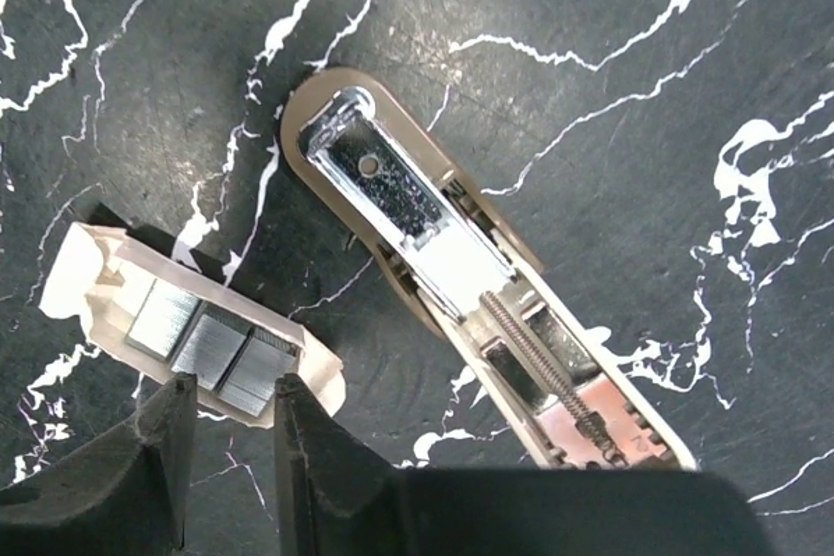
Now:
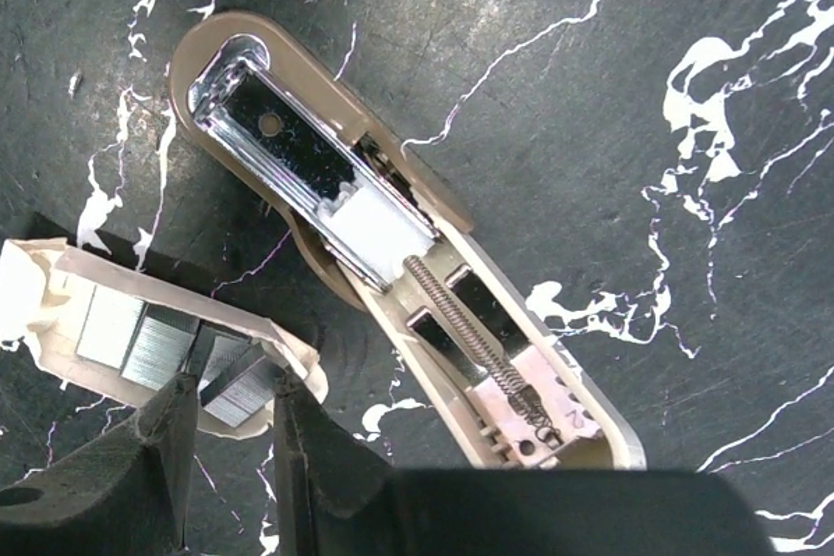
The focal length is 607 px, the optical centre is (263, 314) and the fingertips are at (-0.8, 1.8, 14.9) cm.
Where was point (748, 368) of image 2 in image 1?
[779, 422]
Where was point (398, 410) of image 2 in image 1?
[448, 440]
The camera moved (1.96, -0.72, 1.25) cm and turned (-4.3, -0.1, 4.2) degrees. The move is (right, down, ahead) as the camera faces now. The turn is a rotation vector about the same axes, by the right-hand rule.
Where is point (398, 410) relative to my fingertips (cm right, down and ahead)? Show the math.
Match in image 1: (448, 440)
Lens distortion: small
With the camera's turn undone = (448, 440) rotated by (4.3, 0.1, -4.2) degrees = (454, 380)
Parallax in x = 454 - 398 = 56 px
Pixels from centre = 454 - 263 = 191 px
Depth = (focal length · move right - pixels from centre · move ahead) / parallax = (607 · 1.96 - 191 · 1.25) / 56 = (1189.72 - 238.75) / 56 = 950.97 / 56 = 17.0 cm
Right of the camera = (x - centre x) · depth / focal length = (398 - 263) · 17.0 / 607 = 3.8 cm
Down from the camera = (y - centre y) · depth / focal length = (410 - 314) · 17.0 / 607 = 2.7 cm
From the fingertips = (right, down, depth) - fingertips = (3.8, 2.7, 17.0) - (-0.8, 1.8, 14.9) = (4.6, 0.9, 2.1) cm
Between the fingers? no
